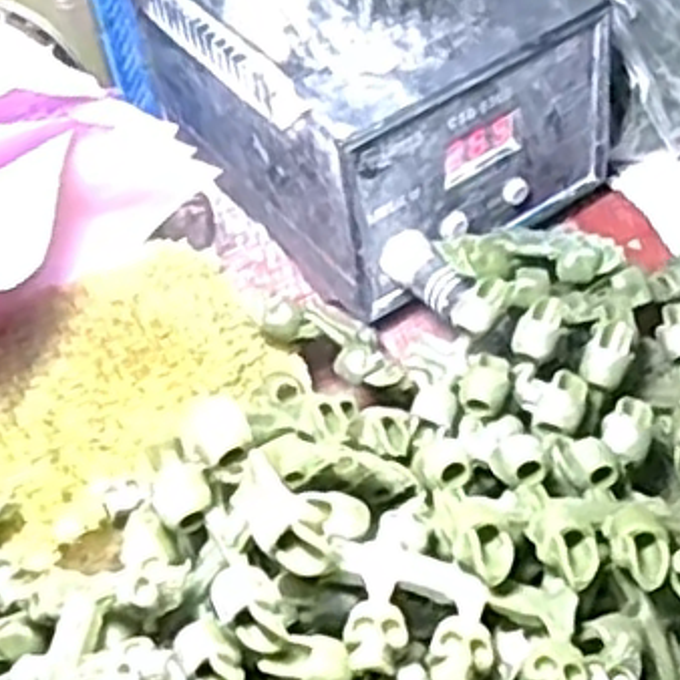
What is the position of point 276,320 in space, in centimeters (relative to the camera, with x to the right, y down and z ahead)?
(-2.0, -0.6, 35.4)

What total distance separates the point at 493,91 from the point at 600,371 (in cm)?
10.9

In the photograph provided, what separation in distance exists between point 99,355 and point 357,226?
0.09 m

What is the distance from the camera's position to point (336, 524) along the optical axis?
27.6 cm

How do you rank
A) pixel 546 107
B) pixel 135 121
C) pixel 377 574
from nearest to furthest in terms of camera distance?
pixel 377 574
pixel 135 121
pixel 546 107

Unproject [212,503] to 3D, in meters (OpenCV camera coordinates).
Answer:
(-0.031, 0.040, 0.274)

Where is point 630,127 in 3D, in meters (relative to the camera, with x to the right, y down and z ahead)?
(0.114, -0.083, 0.437)

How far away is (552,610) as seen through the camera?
251 millimetres

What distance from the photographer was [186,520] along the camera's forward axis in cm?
27.1

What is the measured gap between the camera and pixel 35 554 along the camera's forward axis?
0.33 meters

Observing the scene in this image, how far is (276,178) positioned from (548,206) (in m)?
0.10

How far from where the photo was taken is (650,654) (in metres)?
0.27

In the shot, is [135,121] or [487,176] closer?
[135,121]

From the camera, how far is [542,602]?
25.5cm

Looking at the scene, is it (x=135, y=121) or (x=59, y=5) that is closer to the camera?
(x=135, y=121)

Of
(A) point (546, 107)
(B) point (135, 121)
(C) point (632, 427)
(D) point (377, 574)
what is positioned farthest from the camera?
(A) point (546, 107)

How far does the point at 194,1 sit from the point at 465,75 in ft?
0.37

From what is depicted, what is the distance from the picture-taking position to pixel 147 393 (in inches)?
13.99

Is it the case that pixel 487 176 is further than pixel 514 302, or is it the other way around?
pixel 487 176

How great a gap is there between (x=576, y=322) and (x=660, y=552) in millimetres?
101

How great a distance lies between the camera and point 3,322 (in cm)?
37.8

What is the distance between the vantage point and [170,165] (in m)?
0.37

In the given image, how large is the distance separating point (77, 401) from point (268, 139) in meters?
0.11
